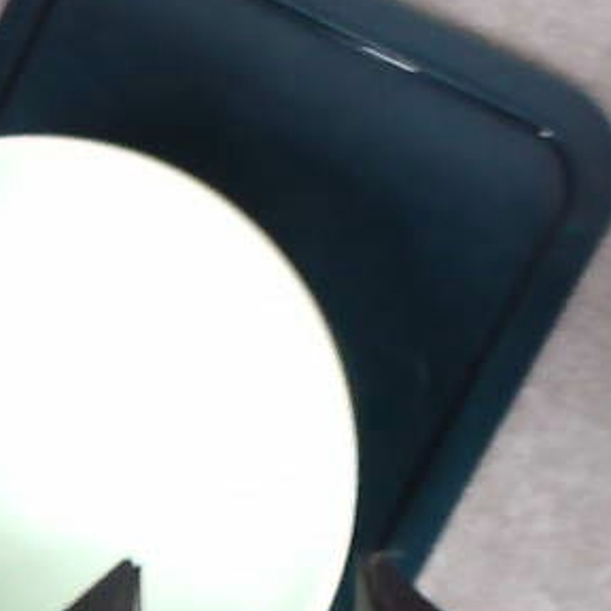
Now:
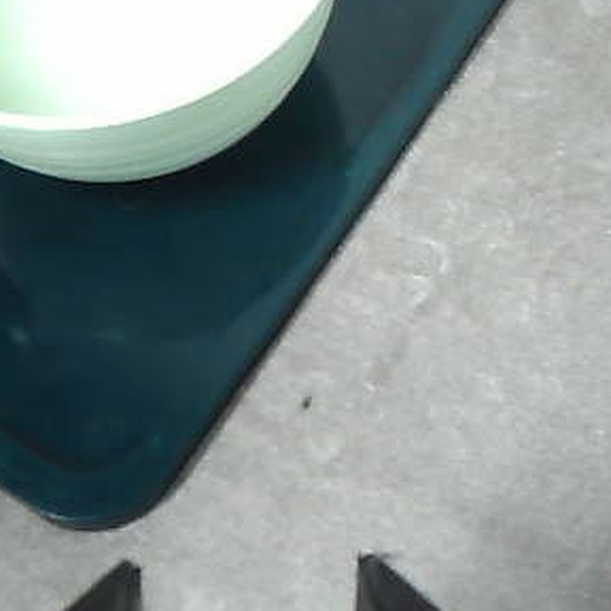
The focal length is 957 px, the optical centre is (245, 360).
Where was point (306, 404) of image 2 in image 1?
out of view
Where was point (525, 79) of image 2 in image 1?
[572, 456]
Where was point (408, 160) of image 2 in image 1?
[429, 573]
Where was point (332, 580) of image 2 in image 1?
out of view
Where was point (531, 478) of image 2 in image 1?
out of view
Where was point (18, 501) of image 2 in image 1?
out of view
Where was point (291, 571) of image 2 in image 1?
out of view
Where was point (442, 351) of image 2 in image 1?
out of view
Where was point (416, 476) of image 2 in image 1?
out of view
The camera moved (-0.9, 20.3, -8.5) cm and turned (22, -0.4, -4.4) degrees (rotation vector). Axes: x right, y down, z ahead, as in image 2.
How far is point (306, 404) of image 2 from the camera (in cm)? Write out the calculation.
In image 1: out of view, so can't triangulate
Estimated depth: about 25.8 cm
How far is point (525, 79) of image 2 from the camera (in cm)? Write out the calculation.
In image 1: (572, 456)
Lens distortion: small
Without the rotation = (572, 456) rotated by (-22, 0.4, 4.4) degrees = (598, 894)
Shift in y = 894 - 79 = 815 px
Pixels from centre = 894 - 360 = 534 px
Depth = (focal length * move down - pixels from centre * move ahead) / shift = (957 * 20.3 - 534 * (-8.5)) / 815 = (19427.1 - (-4539)) / 815 = 23966.1 / 815 = 29.4 cm
